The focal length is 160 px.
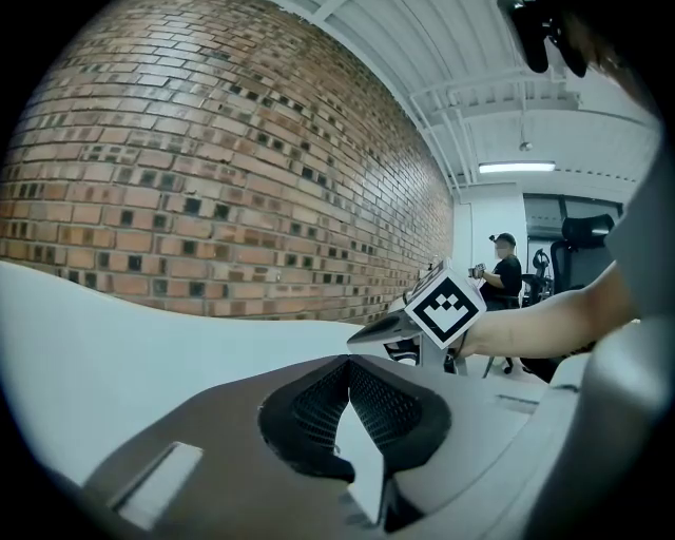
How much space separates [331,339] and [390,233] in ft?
2.512

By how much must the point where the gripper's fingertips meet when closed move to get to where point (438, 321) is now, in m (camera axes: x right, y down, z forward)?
(0.094, -0.001, 0.035)

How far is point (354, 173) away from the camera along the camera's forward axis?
2.473ft

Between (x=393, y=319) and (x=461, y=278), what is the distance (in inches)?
4.49

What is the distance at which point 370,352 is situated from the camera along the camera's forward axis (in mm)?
212

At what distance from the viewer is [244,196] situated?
0.439 m

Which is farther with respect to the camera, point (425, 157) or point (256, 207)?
point (425, 157)

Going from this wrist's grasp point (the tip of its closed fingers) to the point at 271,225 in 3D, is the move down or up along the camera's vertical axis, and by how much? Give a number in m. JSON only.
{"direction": "up", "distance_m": 0.209}

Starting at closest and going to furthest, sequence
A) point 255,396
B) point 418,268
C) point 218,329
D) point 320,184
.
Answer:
point 255,396, point 218,329, point 320,184, point 418,268

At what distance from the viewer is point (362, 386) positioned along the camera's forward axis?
8.4 cm

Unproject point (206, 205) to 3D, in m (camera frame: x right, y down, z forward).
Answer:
(-0.390, -0.191, 0.369)

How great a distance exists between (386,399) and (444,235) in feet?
8.393

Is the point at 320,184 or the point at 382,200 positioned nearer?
the point at 320,184

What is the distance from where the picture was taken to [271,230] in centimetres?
51.7

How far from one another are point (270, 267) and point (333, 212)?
36.5cm

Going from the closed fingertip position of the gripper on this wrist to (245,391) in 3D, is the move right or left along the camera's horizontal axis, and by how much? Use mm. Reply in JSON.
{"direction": "left", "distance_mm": 52}

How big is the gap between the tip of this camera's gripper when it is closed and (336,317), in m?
0.679

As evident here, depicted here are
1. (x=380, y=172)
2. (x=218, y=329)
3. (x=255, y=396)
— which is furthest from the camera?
(x=380, y=172)

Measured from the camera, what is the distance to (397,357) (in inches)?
7.44

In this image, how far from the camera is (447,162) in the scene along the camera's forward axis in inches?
69.65

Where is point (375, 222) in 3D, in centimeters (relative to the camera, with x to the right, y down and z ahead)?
(21.7, -28.5, 90.5)

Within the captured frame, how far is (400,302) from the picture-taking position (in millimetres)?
924

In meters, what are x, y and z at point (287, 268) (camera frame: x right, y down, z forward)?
(-0.190, -0.006, 0.571)

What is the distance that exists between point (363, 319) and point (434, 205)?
1.646 metres

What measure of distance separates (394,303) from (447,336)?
2.865ft

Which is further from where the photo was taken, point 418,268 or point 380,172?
point 418,268

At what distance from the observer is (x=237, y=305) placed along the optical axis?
46.3 cm
